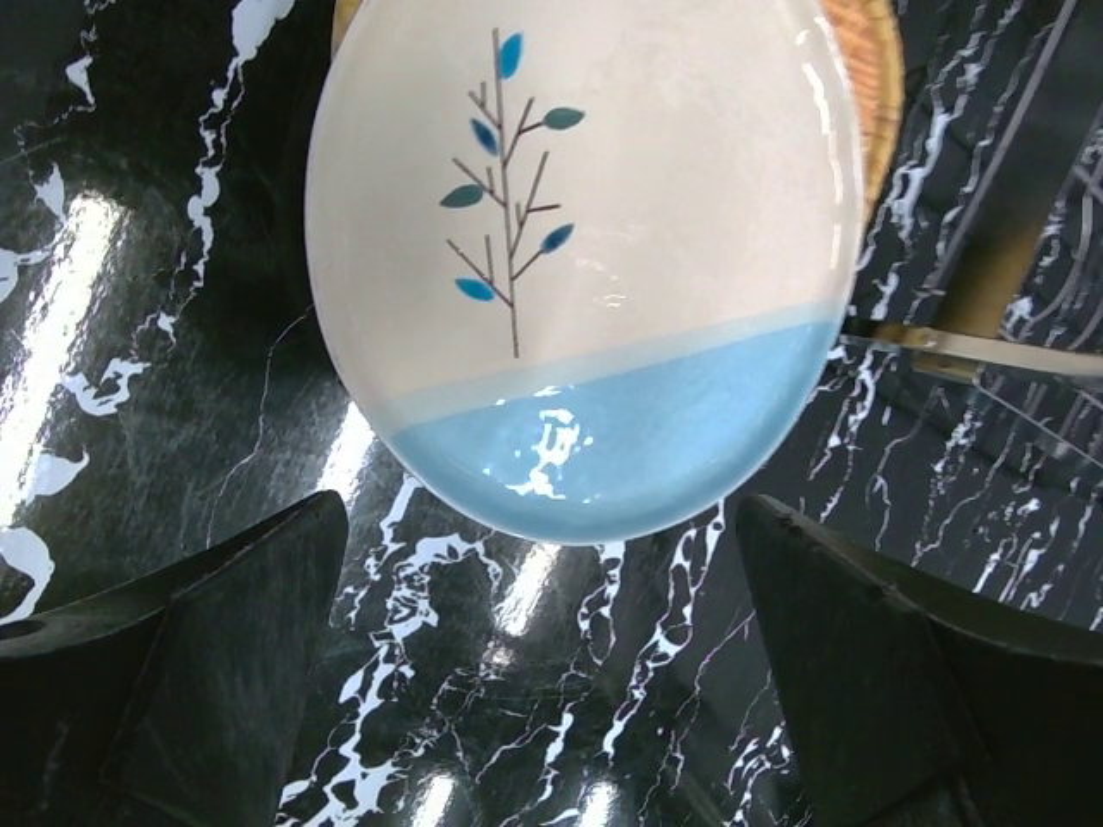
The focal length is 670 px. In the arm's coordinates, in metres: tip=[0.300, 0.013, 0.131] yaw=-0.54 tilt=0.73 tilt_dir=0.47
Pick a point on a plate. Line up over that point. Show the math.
Plate: pixel (583, 207)
Spot straight below the gripper: (455, 431)
Gap right in the image ≈ 0.044 m
Gap up in the image ≈ 0.067 m
Image right, in the arm's axes = (cos(yaw), sin(yaw)) = (cos(-0.54), sin(-0.54)) = (0.858, -0.514)
Image up, in the arm's axes = (-sin(yaw), cos(yaw)) = (0.514, 0.858)
Move = gap right · image right + gap up · image up = 0.044 · (0.858, -0.514) + 0.067 · (0.514, 0.858) = (0.072, 0.035) m
Goal = tip + move = (0.300, 0.013) + (0.072, 0.035) = (0.372, 0.048) m
Distance to move = √(0.072² + 0.035²) = 0.080 m
Lined up before the move (within 0.02 m)? 0.080 ≥ 0.02, so no
